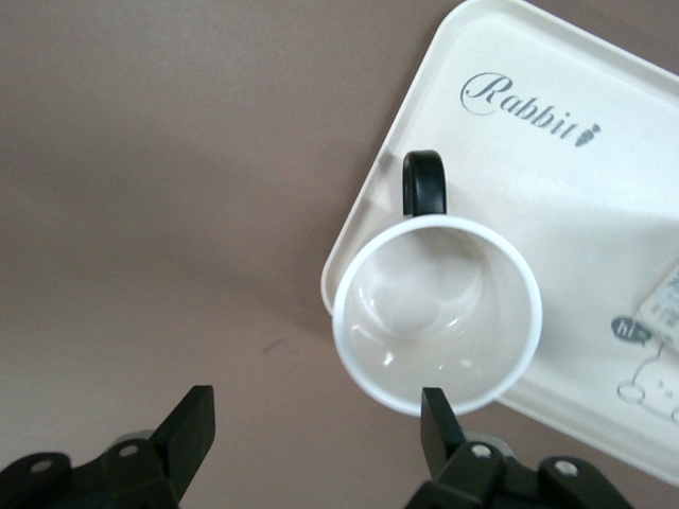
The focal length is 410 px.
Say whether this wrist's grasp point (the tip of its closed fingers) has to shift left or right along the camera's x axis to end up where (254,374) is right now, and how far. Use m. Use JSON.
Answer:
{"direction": "left", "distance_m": 0.053}

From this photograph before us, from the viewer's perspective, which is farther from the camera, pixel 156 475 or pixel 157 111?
pixel 157 111

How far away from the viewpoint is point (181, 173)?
0.269m

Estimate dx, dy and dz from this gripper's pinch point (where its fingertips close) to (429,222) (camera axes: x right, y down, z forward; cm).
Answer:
(4.7, -7.8, 1.2)

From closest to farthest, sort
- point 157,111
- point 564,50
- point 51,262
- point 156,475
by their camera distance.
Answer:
point 156,475 → point 564,50 → point 157,111 → point 51,262

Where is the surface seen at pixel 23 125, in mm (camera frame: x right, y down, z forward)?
(-210, -88, 269)

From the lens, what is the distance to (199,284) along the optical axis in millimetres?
281

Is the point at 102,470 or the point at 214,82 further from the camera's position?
the point at 214,82

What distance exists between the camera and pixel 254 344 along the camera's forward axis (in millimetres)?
287

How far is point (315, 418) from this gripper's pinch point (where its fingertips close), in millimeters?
141

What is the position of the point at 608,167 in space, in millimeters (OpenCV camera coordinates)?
(165, -57, 254)

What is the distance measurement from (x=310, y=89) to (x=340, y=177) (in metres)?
0.057

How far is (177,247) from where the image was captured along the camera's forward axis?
27.8cm

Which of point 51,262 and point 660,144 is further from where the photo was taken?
point 51,262

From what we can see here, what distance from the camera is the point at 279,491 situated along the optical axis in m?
0.307

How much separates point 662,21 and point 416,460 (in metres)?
0.320

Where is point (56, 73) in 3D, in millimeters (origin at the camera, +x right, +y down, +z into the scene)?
(-184, -119, 262)

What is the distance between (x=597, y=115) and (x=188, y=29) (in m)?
0.258

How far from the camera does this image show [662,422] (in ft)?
0.918

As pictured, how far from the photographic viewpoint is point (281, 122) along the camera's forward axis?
10.24 inches

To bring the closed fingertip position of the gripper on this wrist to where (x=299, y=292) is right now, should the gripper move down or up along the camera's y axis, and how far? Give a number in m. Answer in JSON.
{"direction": "up", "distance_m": 0.040}

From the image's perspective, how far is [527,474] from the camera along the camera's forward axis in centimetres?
10.6

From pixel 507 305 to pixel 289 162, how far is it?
157 mm

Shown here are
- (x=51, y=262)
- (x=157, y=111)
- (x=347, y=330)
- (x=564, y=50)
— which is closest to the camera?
(x=347, y=330)

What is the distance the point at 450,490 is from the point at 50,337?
12.32 inches

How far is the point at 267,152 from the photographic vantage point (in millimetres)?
264

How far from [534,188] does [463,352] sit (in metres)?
0.113
